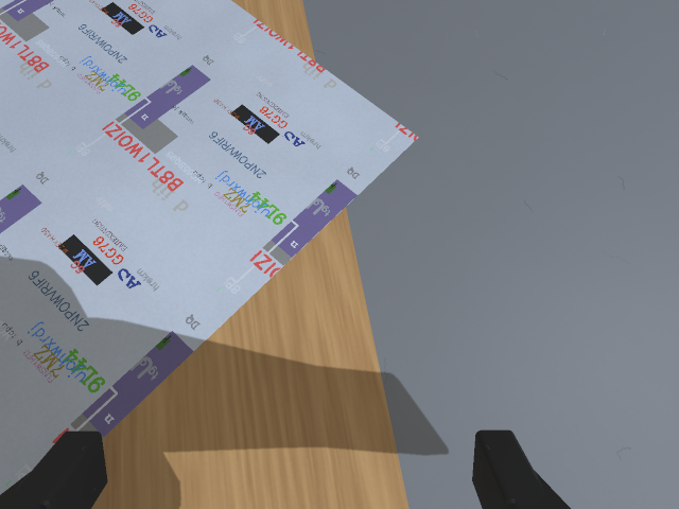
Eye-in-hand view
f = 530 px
**Estimate the distance between the camera and the point at column 536, row 277.**
13.9cm

**Can you tell me which is farther away, the point at column 291, row 381 or the point at column 620, row 151?**
the point at column 620, row 151

**Which is more close to camera, the point at column 527, row 24 or the point at column 266, row 180?**
the point at column 266, row 180

**Say the depth of the point at column 324, row 278.**
13.5cm

**Can you tell how far the point at column 254, row 134 is from the camera?**
15.2cm

